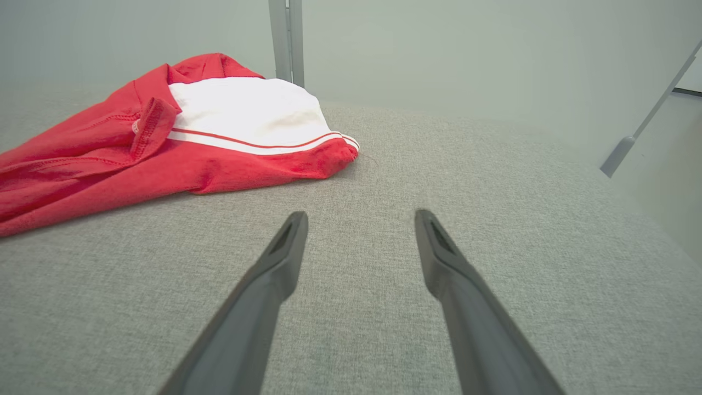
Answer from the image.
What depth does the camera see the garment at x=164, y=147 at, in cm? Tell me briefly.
Maybe 22.4 centimeters.
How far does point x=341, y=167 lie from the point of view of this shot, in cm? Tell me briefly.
24.8 centimeters from the camera.
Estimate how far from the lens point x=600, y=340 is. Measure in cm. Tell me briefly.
It's 16.4 centimeters away.
